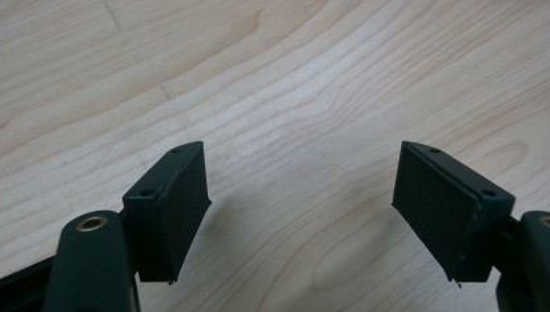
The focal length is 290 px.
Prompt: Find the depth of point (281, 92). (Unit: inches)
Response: Approx. 5.2 inches.

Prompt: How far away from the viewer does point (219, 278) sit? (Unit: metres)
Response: Approx. 0.099 metres.

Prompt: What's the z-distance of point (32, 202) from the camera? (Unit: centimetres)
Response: Approx. 11.3 centimetres.

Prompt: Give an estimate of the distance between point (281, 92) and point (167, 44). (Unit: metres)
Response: Approx. 0.067 metres.

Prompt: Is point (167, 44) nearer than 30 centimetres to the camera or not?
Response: Yep.

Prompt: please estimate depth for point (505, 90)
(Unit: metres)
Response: Approx. 0.130 metres.

